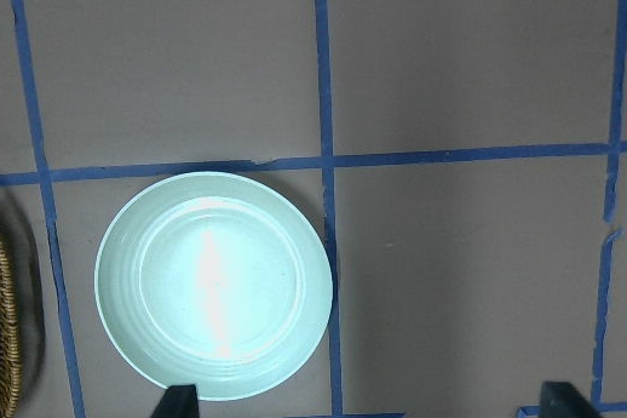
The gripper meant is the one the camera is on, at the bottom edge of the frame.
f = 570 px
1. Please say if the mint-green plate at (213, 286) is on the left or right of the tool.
left
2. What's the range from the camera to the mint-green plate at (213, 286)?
49.0 centimeters
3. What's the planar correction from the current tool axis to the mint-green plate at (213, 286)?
left by 11.7 centimeters; down by 5.2 centimeters
